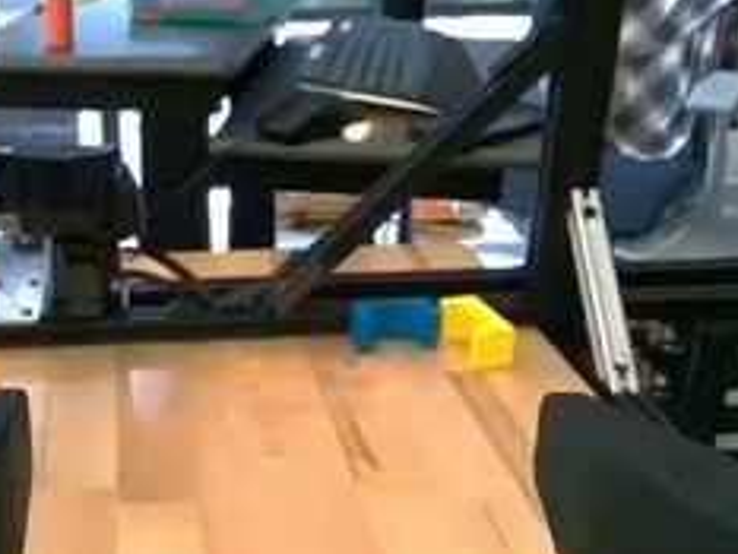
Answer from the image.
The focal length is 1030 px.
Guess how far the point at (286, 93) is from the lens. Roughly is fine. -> Estimated at 113 centimetres.
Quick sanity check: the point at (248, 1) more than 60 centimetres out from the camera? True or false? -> true
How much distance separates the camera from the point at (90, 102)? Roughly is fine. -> Looks like 105 centimetres.
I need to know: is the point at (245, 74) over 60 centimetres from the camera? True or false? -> true
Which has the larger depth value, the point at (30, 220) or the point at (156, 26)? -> The point at (156, 26) sits farther back.
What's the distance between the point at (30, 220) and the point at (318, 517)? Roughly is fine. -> My estimate is 29 centimetres.
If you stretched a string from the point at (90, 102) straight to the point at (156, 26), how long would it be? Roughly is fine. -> About 18 centimetres apart.
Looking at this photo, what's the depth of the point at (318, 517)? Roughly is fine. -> Approximately 58 centimetres.
